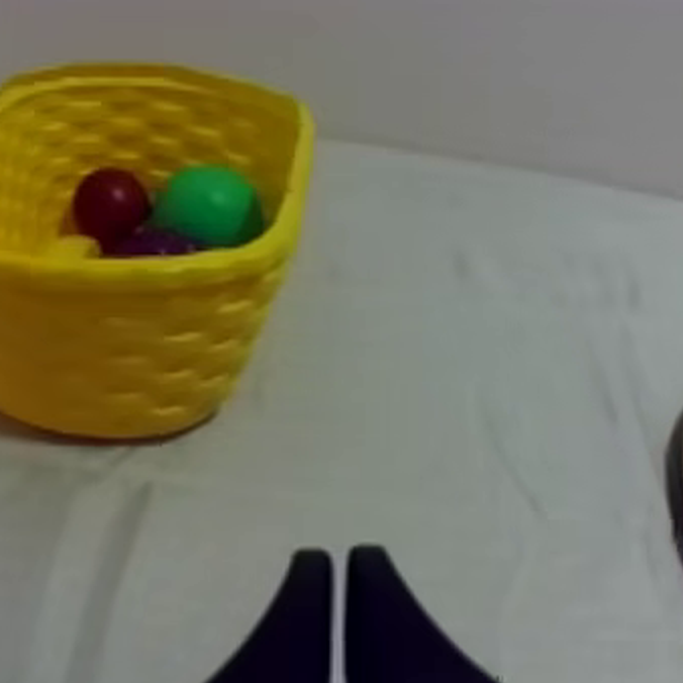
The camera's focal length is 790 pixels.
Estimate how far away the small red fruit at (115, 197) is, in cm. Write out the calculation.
Physical span ~ 4.8 cm
Edge pixels: (80, 233), (136, 177)
Apparent span = sqrt((136 - 80)**2 + (233 - 177)**2) = 79 px
Depth = focal length * physical span / apparent span = 790 * 4.8 / 79 = 48.0 cm
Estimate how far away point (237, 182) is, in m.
0.432
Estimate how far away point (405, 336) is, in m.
0.453
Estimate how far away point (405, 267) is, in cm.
50.9
